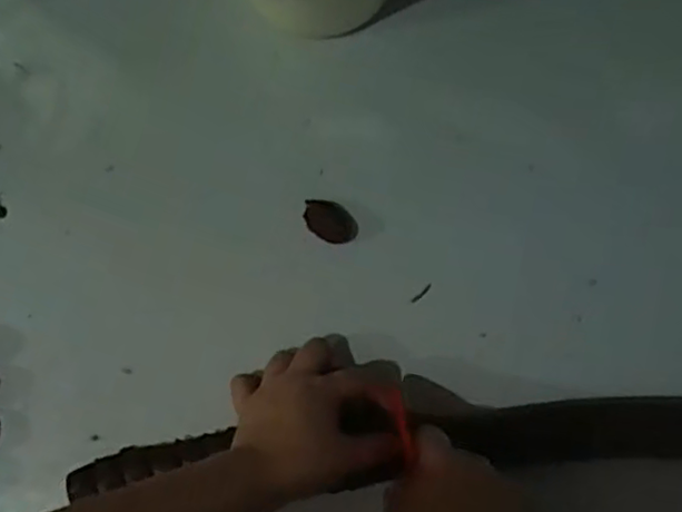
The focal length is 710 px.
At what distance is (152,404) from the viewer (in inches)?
22.35

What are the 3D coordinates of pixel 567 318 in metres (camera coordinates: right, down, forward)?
(0.184, 0.051, 0.581)

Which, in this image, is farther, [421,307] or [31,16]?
[31,16]

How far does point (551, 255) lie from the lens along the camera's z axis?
586mm

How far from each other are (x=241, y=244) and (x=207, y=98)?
5.34 inches

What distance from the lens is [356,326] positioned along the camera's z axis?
0.583 metres

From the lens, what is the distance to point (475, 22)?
599 mm

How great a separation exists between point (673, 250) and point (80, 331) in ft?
1.586

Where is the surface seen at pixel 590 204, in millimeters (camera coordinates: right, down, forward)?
(201, -41, 581)

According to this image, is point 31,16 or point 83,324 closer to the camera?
point 83,324

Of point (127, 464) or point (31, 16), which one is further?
point (31, 16)

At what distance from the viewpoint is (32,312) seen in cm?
59.0

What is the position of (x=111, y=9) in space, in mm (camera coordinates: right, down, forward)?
(-211, -226, 655)

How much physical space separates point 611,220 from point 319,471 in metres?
0.307

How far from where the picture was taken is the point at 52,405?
1.865 ft

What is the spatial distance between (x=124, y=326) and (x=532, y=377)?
337mm

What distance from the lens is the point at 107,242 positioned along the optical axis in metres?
0.608

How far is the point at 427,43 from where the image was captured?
60.0 centimetres

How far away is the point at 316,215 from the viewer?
0.599 m

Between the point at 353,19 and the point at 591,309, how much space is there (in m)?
0.318

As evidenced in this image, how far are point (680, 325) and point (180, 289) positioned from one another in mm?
403
